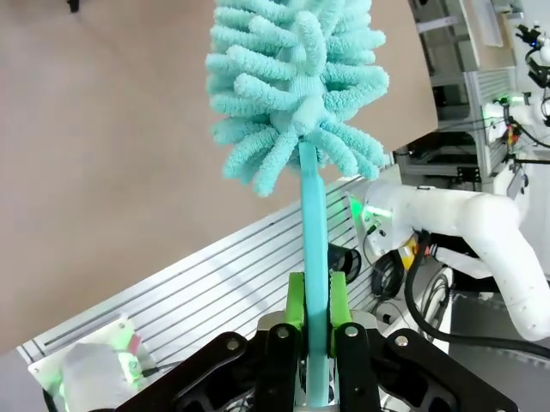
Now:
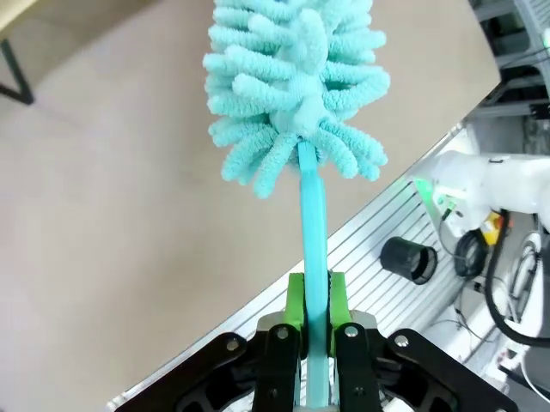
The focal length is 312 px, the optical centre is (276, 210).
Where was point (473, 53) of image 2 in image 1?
[420, 99]
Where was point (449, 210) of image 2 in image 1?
[374, 227]
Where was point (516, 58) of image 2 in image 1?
[453, 124]
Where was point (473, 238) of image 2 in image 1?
[391, 261]
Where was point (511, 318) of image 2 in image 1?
hidden
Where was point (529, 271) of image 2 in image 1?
[440, 302]
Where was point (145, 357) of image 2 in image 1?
[93, 285]
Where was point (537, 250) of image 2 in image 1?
[448, 284]
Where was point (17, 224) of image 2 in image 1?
[13, 112]
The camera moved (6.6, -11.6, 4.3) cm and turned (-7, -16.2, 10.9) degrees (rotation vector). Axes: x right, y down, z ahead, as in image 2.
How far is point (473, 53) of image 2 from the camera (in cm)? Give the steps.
Match in image 1: (420, 99)
Lens distortion: too large to triangulate
Depth ≈ 50.3 cm
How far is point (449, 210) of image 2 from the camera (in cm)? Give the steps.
Match in image 1: (374, 227)
Lens distortion: too large to triangulate
Depth ≈ 65.3 cm
